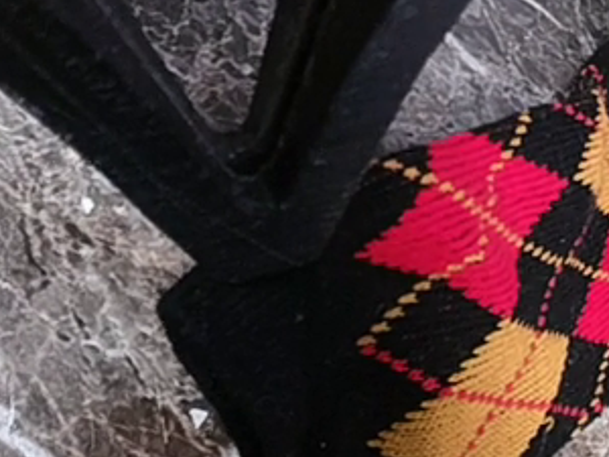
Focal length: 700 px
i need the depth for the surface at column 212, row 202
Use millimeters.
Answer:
89
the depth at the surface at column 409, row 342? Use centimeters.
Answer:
13.2
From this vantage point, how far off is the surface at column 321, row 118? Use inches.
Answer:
3.1
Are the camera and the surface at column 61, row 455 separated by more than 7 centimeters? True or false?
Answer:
True
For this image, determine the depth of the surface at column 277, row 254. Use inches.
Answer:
4.1
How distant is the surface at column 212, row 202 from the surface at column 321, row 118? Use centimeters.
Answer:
1.9
